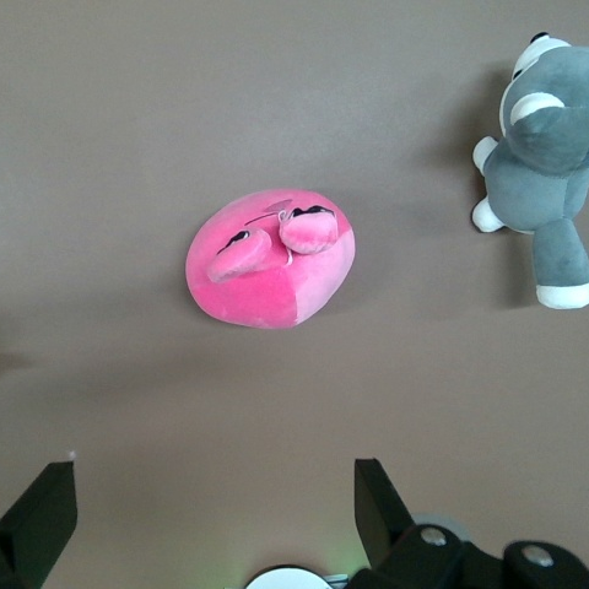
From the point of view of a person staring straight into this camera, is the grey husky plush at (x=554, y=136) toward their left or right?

left

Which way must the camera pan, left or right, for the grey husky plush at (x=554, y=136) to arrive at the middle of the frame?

right

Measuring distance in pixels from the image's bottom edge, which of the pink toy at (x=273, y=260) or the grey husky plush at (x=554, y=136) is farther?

the grey husky plush

